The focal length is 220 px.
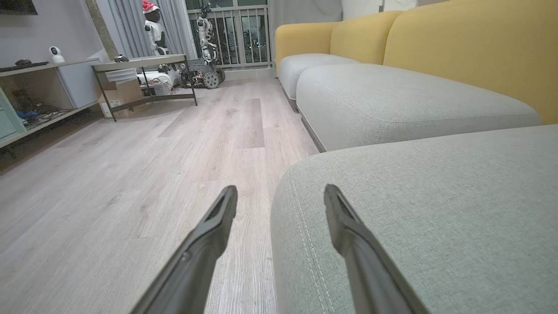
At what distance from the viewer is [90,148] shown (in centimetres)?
142.9

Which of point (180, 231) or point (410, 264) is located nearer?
point (410, 264)

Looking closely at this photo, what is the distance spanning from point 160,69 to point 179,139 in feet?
6.65

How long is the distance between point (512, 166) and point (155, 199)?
40.90 inches

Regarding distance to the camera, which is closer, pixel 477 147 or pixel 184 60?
pixel 477 147

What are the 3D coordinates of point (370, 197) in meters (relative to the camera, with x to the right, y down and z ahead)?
(0.119, 0.052, 0.282)

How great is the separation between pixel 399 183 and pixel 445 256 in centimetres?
11.7

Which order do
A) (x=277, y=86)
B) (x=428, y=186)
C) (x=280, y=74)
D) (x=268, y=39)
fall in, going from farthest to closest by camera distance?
(x=268, y=39) → (x=277, y=86) → (x=280, y=74) → (x=428, y=186)

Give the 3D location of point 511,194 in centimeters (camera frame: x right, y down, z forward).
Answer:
(27.9, 4.5, 25.2)

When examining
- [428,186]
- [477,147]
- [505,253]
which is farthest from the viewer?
[477,147]

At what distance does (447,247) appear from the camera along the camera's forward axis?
0.20 metres

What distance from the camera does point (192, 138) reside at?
4.761 feet

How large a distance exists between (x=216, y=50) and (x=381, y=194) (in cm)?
327.2

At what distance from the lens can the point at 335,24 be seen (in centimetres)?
248.7

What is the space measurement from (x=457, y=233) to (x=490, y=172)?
0.15 m

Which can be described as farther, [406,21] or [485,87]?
[406,21]

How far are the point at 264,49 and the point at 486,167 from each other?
373.6cm

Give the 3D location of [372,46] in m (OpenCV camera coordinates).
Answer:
(0.691, -0.817, 1.585)

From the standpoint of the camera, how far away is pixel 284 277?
26.1 centimetres

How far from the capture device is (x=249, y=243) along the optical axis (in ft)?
2.22

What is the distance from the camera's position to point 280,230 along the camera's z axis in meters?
0.31

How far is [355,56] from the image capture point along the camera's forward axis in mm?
1880

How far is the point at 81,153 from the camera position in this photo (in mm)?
1362
